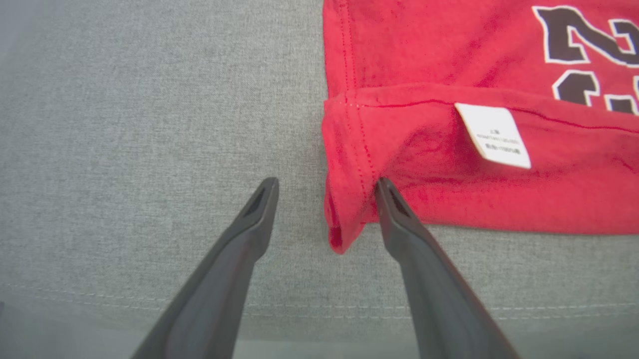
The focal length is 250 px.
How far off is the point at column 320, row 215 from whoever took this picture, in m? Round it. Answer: 0.13 m from the camera.
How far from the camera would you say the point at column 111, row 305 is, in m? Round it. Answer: 0.13 m.
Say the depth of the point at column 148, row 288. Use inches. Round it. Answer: It's 5 in away.
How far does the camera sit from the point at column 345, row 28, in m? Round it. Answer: 0.15 m.
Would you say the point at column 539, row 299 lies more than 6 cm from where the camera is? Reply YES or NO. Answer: YES
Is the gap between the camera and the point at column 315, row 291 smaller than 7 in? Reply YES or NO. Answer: YES
